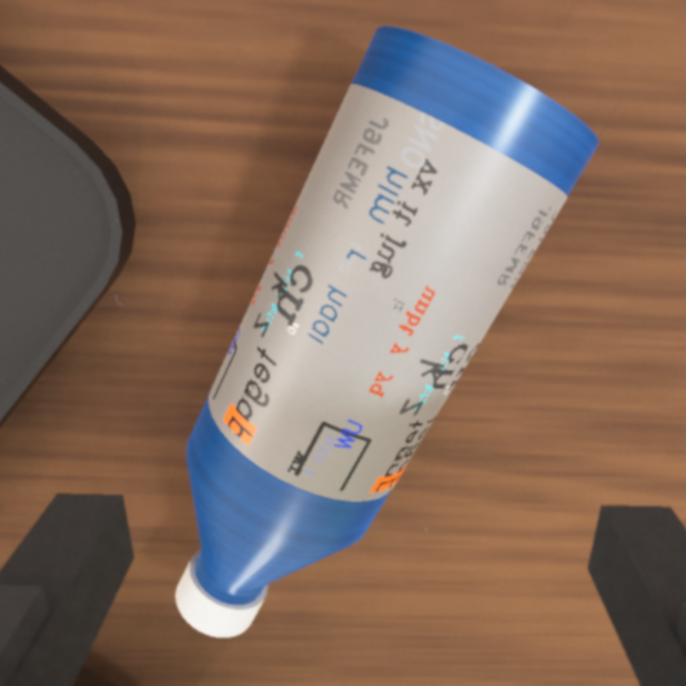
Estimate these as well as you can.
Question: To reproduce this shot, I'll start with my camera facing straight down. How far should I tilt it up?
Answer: 21 degrees

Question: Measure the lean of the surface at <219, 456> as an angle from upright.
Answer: 43 degrees

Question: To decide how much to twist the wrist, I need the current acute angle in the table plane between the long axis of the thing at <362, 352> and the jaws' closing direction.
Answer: 64 degrees

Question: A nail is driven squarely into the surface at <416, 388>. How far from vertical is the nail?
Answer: 27 degrees

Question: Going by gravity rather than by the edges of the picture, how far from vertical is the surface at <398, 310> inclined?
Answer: 90 degrees

